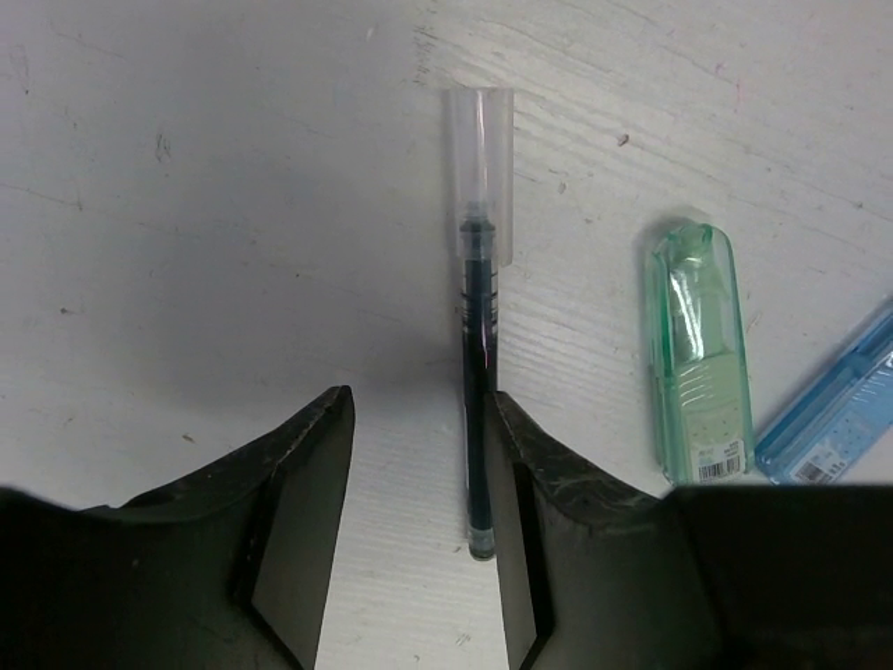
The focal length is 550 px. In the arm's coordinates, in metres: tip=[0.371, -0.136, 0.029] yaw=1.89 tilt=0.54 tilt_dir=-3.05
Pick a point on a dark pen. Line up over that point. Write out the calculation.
Dark pen: pixel (482, 112)
Where the gripper would land: (413, 385)
Gap right in the picture: about 0.018 m
Gap up in the picture: about 0.073 m
Picture right, in the arm's axes = (cos(yaw), sin(yaw)) = (cos(1.89), sin(1.89)) = (-0.314, 0.949)
Picture up, in the arm's axes = (-sin(yaw), cos(yaw)) = (-0.949, -0.314)
Move = gap right * picture right + gap up * picture up = 0.018 * (-0.314, 0.949) + 0.073 * (-0.949, -0.314) = (-0.075, -0.006) m
Target = tip + move = (0.371, -0.136) + (-0.075, -0.006) = (0.296, -0.142) m
Length of the move = sqrt((-0.075)^2 + (-0.006)^2) = 0.075 m
Lined up already (within 0.02 m)? 0.075 >= 0.02, so no
